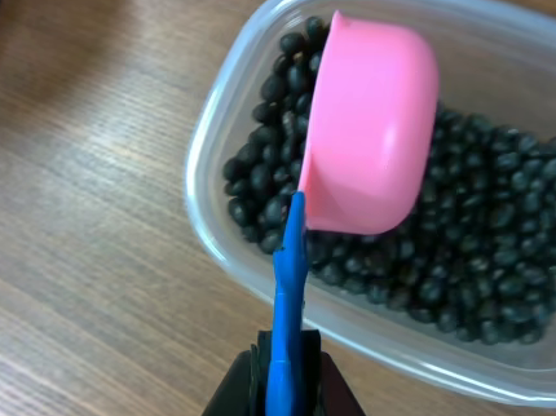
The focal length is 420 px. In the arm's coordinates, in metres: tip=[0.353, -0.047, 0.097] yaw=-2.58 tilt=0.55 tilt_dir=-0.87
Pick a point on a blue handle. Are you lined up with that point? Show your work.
Blue handle: at (283, 390)
Going straight down, the gripper lands at: (285, 373)
Offset right in the image: about 0.002 m
Offset up in the image: about 0.003 m
Image right, in the arm's axes = (cos(yaw), sin(yaw)) = (cos(-2.58), sin(-2.58)) = (-0.846, -0.533)
Image up, in the arm's axes = (-sin(yaw), cos(yaw)) = (0.533, -0.846)
Move = offset right * image right + offset up * image up = 0.002 * (-0.846, -0.533) + 0.003 * (0.533, -0.846) = (0.000, -0.004) m
Target = tip + move = (0.353, -0.047) + (0.000, -0.004) = (0.353, -0.051) m
Length of the move = sqrt(0.000^2 + (-0.004)^2) = 0.004 m
Lined up (within 0.02 m)? 0.004 < 0.02, so yes
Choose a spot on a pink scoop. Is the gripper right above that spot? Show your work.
Pink scoop: at (375, 92)
Going straight down, the gripper lands at: (285, 373)
Offset right in the image: about 0.024 m
Offset up in the image: about 0.076 m
Image right, in the arm's axes = (cos(yaw), sin(yaw)) = (cos(-2.58), sin(-2.58)) = (-0.846, -0.533)
Image up, in the arm's axes = (-sin(yaw), cos(yaw)) = (0.533, -0.846)
Move = offset right * image right + offset up * image up = 0.024 * (-0.846, -0.533) + 0.076 * (0.533, -0.846) = (0.020, -0.077) m
Target = tip + move = (0.353, -0.047) + (0.020, -0.077) = (0.373, -0.124) m
Length of the move = sqrt(0.020^2 + (-0.077)^2) = 0.080 m
Lined up (within 0.02 m)? 0.080 >= 0.02, so no
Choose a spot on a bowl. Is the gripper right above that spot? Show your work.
Bowl: at (537, 72)
Going straight down, the gripper lands at: (285, 373)
Offset right in the image: about 0.114 m
Offset up in the image: about 0.121 m
Image right, in the arm's axes = (cos(yaw), sin(yaw)) = (cos(-2.58), sin(-2.58)) = (-0.846, -0.533)
Image up, in the arm's axes = (-sin(yaw), cos(yaw)) = (0.533, -0.846)
Move = offset right * image right + offset up * image up = 0.114 * (-0.846, -0.533) + 0.121 * (0.533, -0.846) = (-0.032, -0.163) m
Target = tip + move = (0.353, -0.047) + (-0.032, -0.163) = (0.321, -0.210) m
Length of the move = sqrt((-0.032)^2 + (-0.163)^2) = 0.166 m
Lined up (within 0.02 m)? 0.166 >= 0.02, so no
